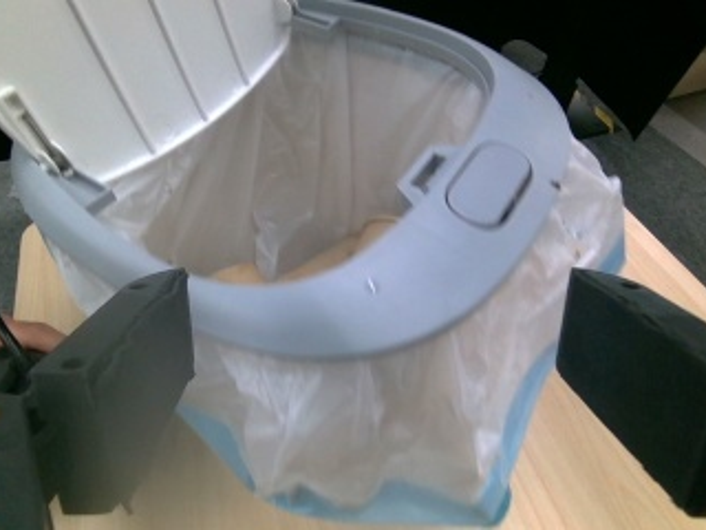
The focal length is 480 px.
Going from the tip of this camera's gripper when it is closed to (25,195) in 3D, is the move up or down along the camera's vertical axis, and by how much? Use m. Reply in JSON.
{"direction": "up", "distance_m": 0.031}

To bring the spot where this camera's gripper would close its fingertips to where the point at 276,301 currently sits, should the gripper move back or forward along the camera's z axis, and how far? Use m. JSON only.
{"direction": "forward", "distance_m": 0.024}

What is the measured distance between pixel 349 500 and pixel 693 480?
156 millimetres

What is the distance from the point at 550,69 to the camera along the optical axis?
62.01 inches

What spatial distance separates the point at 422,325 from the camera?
5.37 inches

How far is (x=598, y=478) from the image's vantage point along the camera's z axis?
34.4cm

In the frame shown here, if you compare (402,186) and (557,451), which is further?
(557,451)

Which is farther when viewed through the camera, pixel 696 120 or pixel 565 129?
pixel 696 120

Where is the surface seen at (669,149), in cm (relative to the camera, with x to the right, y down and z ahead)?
(101.9, -37.4, 158.1)

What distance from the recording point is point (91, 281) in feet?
0.52

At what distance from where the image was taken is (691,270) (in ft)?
4.20

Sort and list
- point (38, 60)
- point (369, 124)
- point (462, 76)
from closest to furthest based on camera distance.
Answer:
point (38, 60) → point (462, 76) → point (369, 124)

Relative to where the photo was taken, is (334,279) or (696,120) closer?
(334,279)

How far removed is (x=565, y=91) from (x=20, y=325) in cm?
169.4

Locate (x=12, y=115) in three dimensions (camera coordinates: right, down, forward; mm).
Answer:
(-120, -52, 162)

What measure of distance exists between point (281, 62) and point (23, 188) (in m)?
0.16

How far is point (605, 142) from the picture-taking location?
1596mm

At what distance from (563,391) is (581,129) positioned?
1.49 meters

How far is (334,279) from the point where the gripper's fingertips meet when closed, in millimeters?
28

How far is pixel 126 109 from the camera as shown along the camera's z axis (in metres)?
0.20

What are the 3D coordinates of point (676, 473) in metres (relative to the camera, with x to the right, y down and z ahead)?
(0.048, 0.031, 0.073)

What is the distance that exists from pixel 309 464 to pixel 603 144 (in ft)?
5.60

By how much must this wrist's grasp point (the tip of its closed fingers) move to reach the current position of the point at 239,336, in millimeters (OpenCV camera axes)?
(-36, 14, 23)

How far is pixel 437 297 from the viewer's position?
140mm

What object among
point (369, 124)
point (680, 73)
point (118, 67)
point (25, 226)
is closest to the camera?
point (118, 67)

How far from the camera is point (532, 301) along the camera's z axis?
19.0 cm

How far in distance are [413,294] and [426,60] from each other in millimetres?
155
